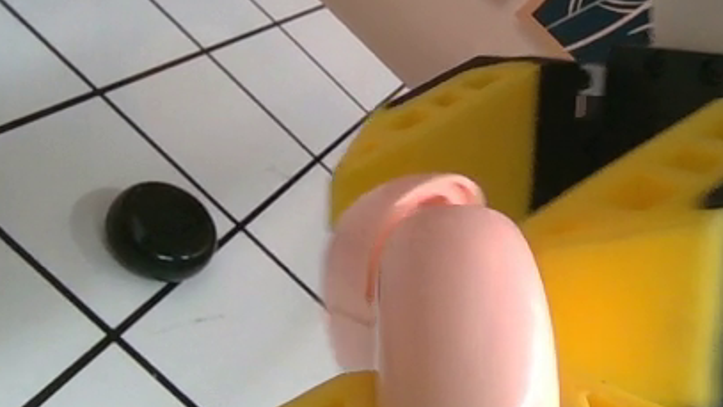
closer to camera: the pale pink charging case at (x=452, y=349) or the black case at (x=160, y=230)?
The pale pink charging case sits closer.
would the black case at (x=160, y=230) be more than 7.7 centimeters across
no
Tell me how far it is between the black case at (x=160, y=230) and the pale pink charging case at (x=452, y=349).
They're about 26.6 centimeters apart.
